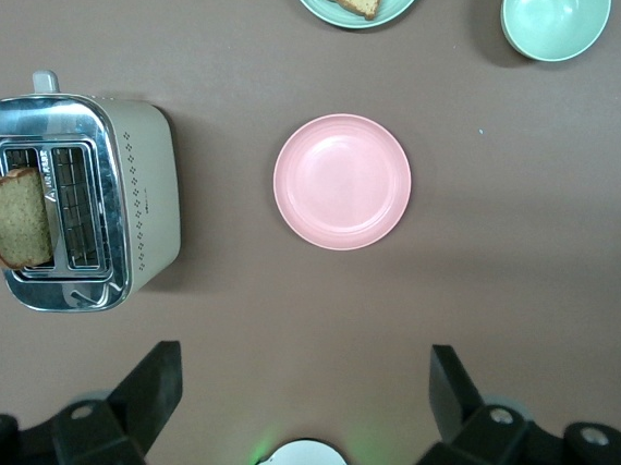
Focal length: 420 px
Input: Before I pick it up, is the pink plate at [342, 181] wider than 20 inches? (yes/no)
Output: No.
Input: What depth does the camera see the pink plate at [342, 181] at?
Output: 0.628 metres.
